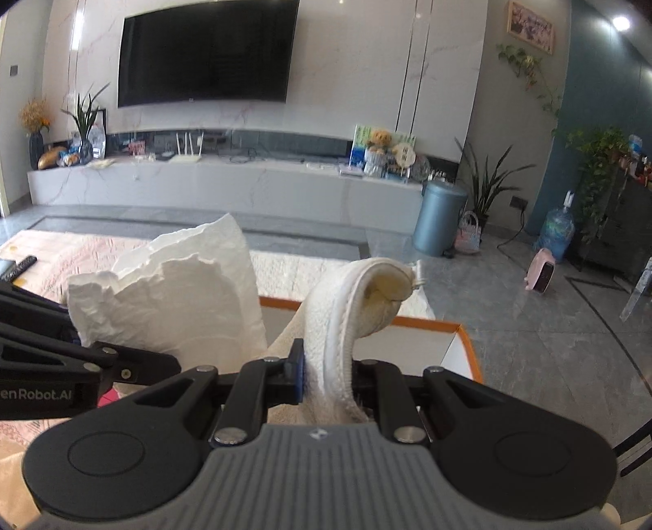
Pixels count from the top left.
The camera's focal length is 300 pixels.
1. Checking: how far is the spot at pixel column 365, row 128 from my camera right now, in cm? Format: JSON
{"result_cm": 170.0}
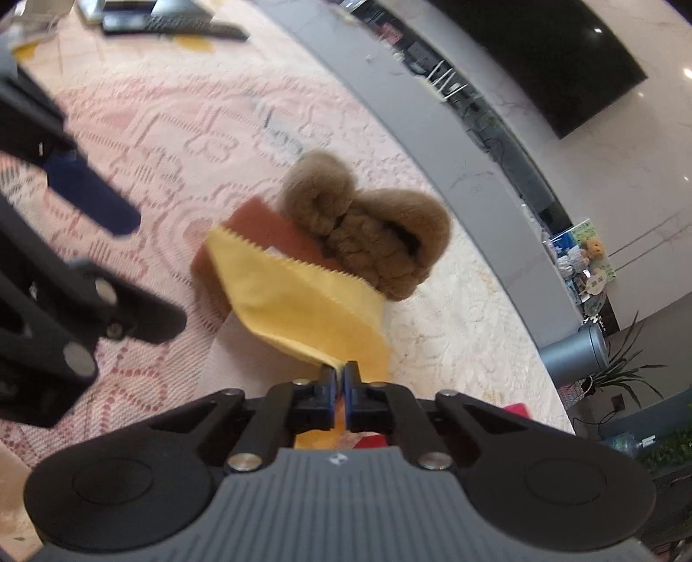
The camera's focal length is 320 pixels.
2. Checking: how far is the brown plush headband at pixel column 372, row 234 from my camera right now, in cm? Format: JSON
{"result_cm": 20.7}
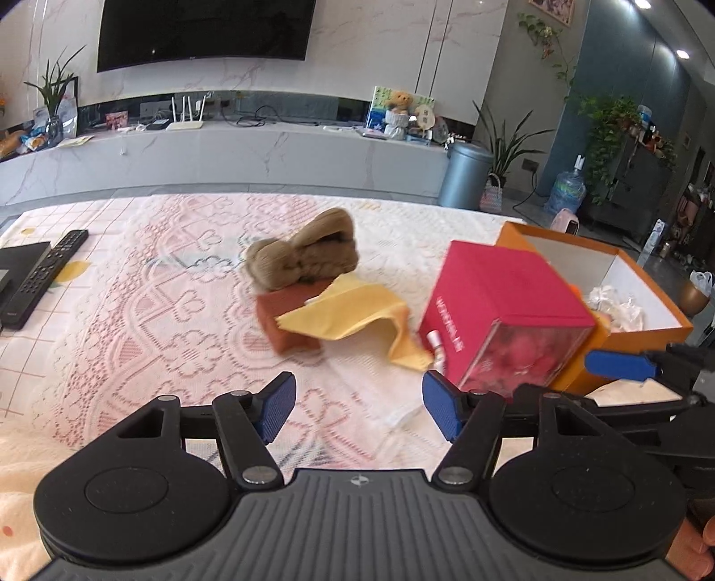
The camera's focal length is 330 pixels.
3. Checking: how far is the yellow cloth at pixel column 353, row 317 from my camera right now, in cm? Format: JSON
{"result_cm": 30.1}
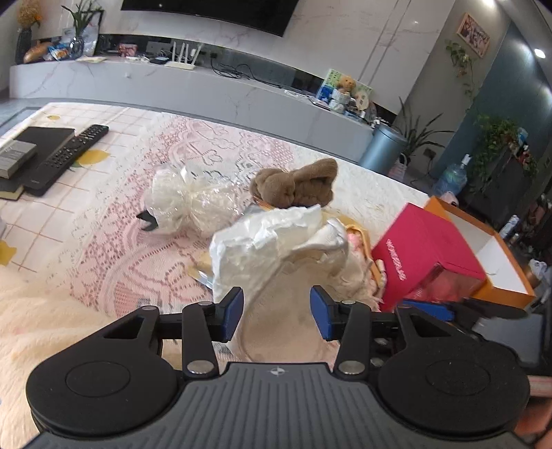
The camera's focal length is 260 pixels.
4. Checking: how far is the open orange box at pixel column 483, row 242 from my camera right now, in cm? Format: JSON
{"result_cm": 48.7}
